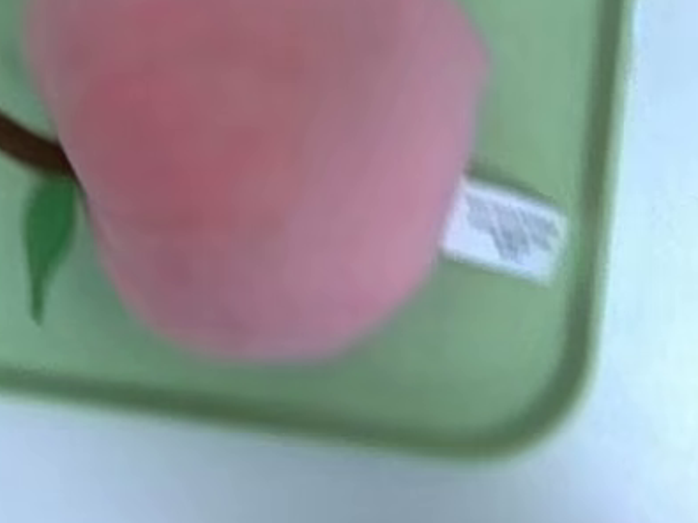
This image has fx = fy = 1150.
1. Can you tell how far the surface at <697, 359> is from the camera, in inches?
13.1 in
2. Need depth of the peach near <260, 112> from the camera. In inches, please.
10.2 in
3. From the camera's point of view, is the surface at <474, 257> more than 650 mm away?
No
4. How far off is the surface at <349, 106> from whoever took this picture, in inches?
10.4 in
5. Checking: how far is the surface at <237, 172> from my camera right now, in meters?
0.261 m
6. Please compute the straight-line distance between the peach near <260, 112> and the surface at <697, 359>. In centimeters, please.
14.8 cm
